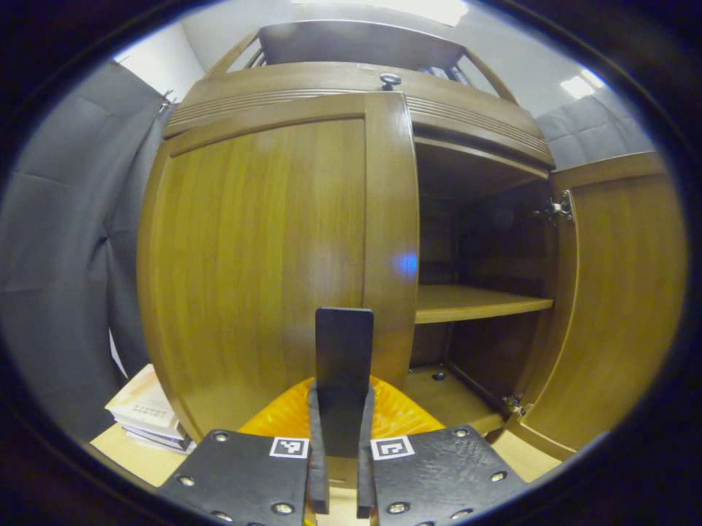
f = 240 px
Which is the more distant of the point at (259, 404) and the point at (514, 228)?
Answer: The point at (514, 228).
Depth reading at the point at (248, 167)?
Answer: Around 18.2 centimeters.
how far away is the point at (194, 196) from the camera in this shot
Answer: Around 18.8 centimeters.
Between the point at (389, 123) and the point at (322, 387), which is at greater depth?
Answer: The point at (389, 123).
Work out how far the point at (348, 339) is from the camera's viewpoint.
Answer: Around 12.6 centimeters.
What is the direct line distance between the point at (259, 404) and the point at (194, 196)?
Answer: Around 24.5 centimeters.
